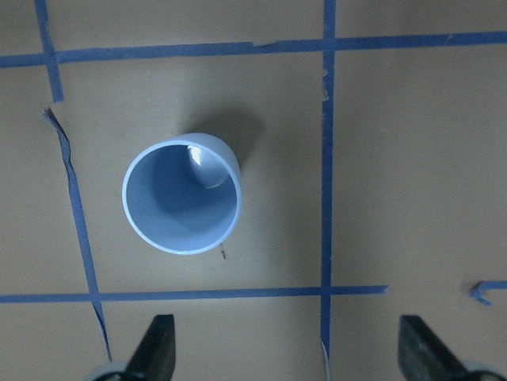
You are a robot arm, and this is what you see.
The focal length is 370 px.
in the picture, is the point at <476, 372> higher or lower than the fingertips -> Lower.
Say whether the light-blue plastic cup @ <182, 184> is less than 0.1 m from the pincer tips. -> Nope.
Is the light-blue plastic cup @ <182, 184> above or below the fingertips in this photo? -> Above.
